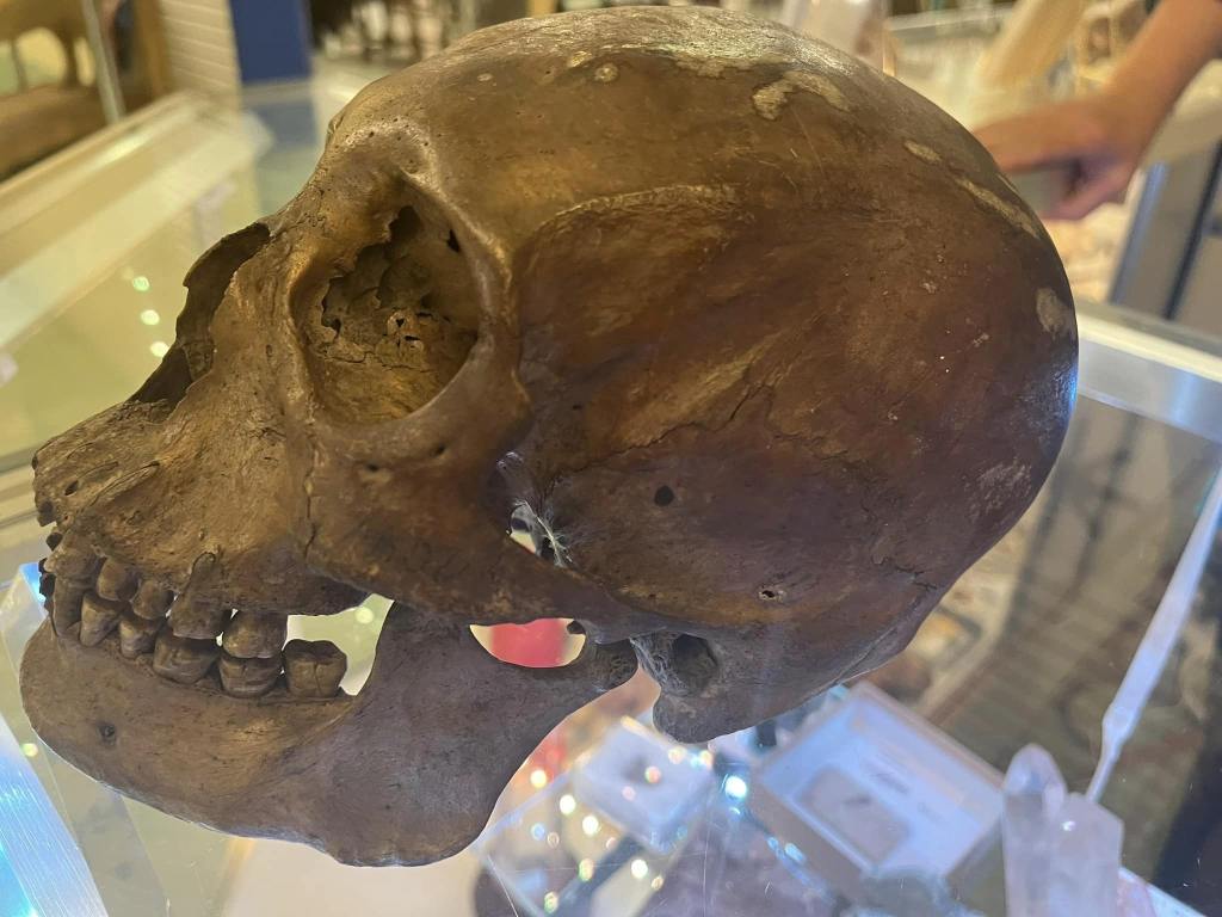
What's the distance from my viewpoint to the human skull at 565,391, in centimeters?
28.1 cm.
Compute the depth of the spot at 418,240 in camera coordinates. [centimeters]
29.2 cm.
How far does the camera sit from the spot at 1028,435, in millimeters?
297 mm.
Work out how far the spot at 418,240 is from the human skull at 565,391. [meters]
0.042 m.
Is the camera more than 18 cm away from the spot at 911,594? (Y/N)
Y.
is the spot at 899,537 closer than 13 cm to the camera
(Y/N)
N.
